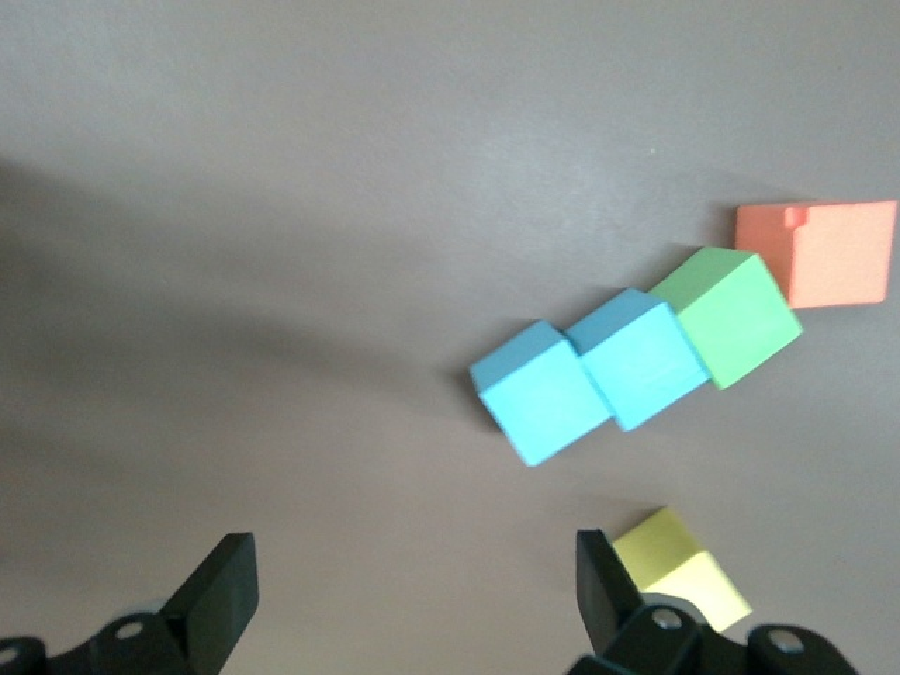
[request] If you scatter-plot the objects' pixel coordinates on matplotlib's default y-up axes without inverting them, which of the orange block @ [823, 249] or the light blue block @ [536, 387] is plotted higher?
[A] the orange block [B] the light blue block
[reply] B
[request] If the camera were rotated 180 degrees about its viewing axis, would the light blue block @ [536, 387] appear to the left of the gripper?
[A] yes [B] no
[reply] A
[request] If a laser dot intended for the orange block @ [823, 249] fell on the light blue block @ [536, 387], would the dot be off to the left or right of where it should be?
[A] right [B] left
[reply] B
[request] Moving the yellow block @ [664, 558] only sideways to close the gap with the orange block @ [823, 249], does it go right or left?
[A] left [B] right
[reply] B
